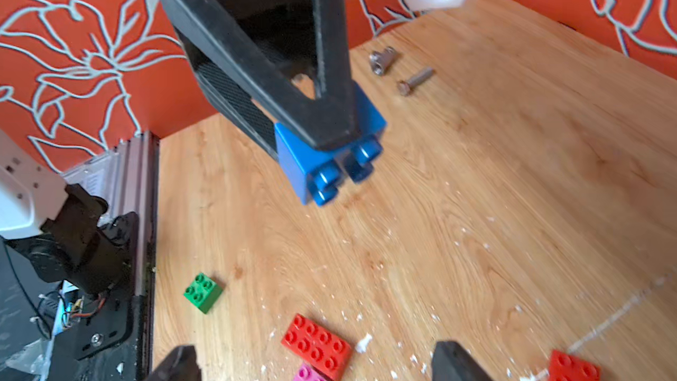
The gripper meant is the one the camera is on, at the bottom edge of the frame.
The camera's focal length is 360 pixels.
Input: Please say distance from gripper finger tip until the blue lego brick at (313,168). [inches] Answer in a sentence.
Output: The separation between the fingertips and the blue lego brick at (313,168) measures 2in.
